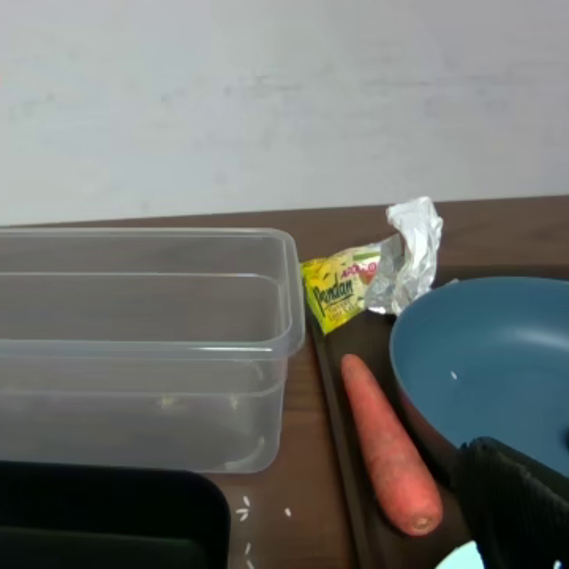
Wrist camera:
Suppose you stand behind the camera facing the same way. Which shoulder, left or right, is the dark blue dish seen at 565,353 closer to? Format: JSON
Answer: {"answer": "right"}
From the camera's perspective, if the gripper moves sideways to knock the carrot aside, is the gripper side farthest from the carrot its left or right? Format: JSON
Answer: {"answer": "left"}
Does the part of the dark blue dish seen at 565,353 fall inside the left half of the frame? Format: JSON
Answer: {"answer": "no"}
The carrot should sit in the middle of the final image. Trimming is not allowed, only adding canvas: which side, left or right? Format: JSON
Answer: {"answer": "right"}
